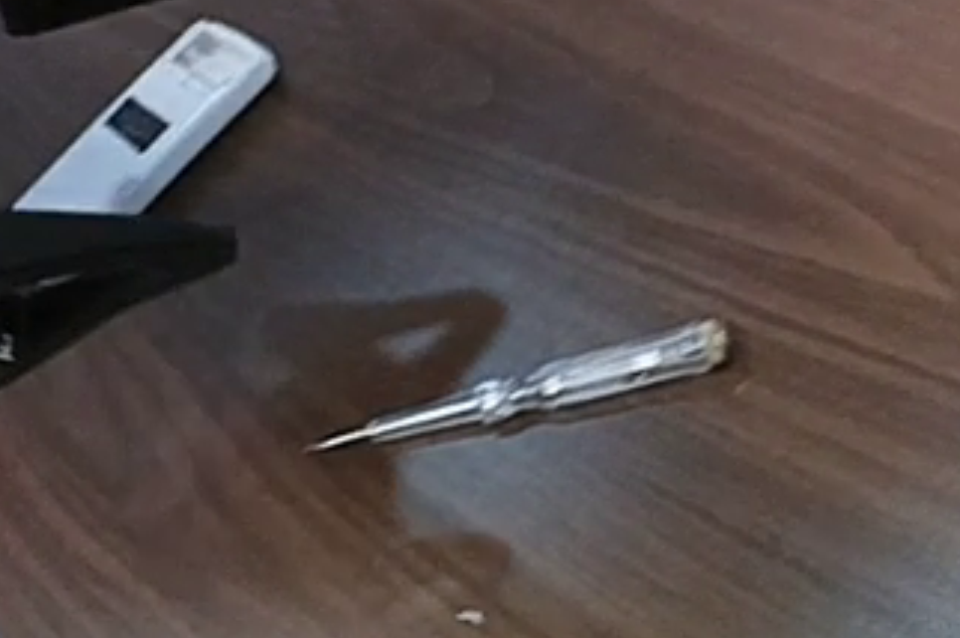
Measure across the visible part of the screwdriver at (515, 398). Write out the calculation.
True span: about 12.9 cm
Edge pixels: (321, 452), (729, 339)
Span in pixels = sqrt((729 - 321)^2 + (452 - 339)^2) = 423 px
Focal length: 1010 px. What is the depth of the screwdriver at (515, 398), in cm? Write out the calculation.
Distance from the camera = focal length * true span / span in pixels = 1010 * 12.9 / 423 = 30.8 cm
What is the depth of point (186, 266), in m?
0.228
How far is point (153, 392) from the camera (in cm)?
33.7
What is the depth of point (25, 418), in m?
0.347
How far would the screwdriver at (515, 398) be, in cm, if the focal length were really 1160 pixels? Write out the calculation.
Distance from the camera = focal length * true span / span in pixels = 1160 * 12.9 / 423 = 35.4 cm
